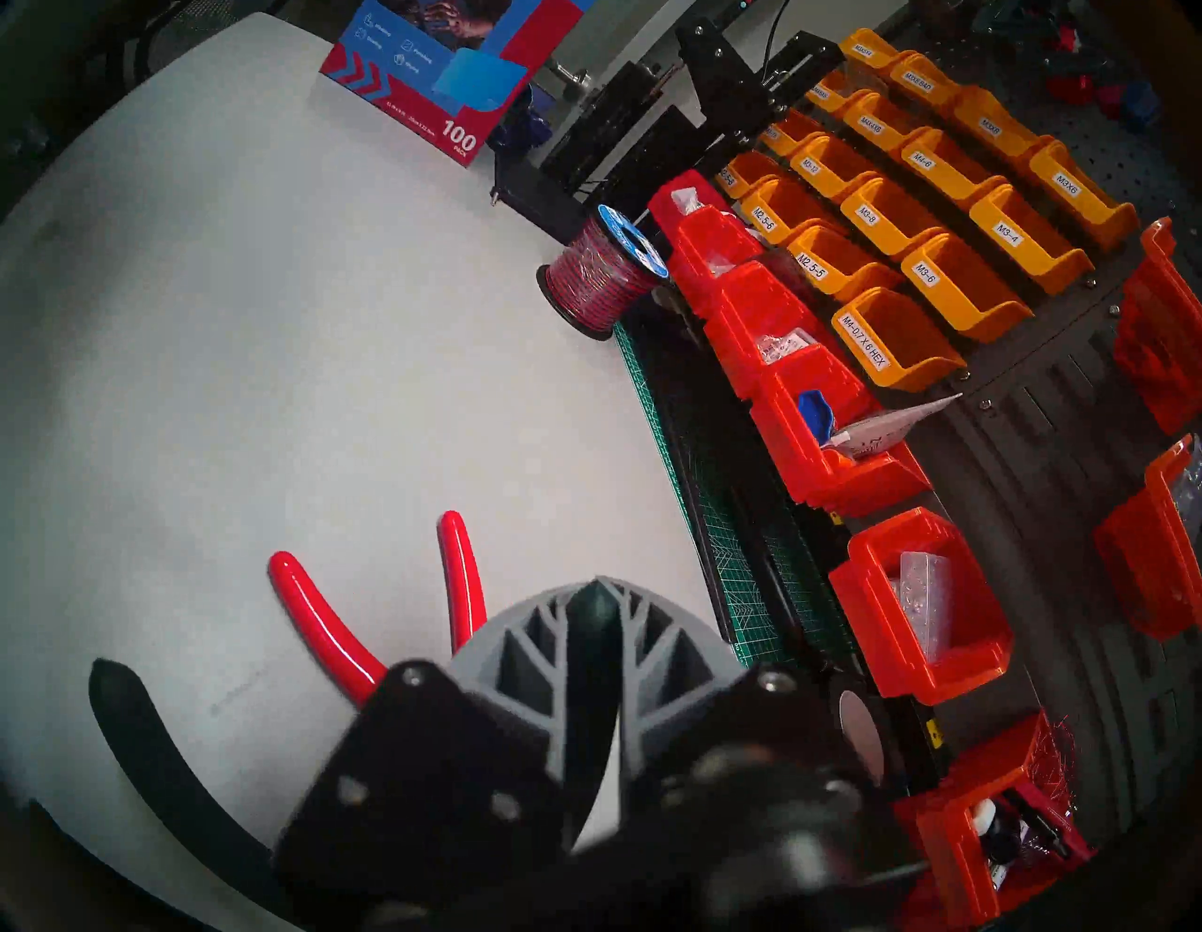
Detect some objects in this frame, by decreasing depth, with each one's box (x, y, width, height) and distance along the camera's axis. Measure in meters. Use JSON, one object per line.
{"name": "yellow plastic bin", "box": [715, 151, 70, 50], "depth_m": 0.532}
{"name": "yellow plastic bin", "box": [739, 178, 101, 67], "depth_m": 0.505}
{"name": "yellow plastic bin", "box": [759, 109, 66, 51], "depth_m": 0.490}
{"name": "yellow plastic bin", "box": [789, 135, 90, 69], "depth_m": 0.470}
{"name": "yellow plastic bin", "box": [786, 226, 117, 77], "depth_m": 0.459}
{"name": "red plastic bin", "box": [667, 206, 96, 113], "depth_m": 0.436}
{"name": "yellow plastic bin", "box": [840, 28, 67, 47], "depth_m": 0.422}
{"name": "yellow plastic bin", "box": [841, 178, 106, 83], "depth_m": 0.421}
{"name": "yellow plastic bin", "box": [832, 287, 134, 105], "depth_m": 0.417}
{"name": "green cutting mat", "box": [615, 325, 241, 341], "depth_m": 0.409}
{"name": "red plastic bin", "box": [705, 262, 133, 137], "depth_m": 0.395}
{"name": "yellow plastic bin", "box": [842, 93, 83, 65], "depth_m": 0.392}
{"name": "yellow plastic bin", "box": [902, 233, 131, 109], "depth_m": 0.379}
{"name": "yellow plastic bin", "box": [887, 53, 75, 64], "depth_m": 0.373}
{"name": "yellow plastic bin", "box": [900, 128, 107, 82], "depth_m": 0.356}
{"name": "red plastic bin", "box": [751, 345, 180, 172], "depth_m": 0.286}
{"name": "red plastic bin", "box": [830, 507, 184, 199], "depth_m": 0.243}

